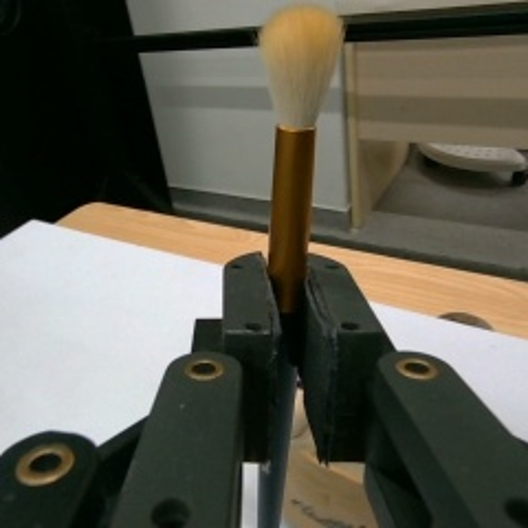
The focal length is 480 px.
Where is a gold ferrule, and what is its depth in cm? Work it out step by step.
Location: (293, 170)
Opposite edges: (284, 313), (296, 131)
Size in the image = √((296 - 284)² + (313 - 131)²) = 182 px
True size ≈ 3.7 cm
Depth = focal length × true size / size in the image = 480 × 3.7 / 182 = 9.8 cm
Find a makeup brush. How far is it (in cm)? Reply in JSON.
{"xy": [302, 29], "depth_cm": 7.8}
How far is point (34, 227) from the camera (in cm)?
63.8
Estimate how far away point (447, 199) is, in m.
1.72
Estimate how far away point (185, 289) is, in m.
0.47
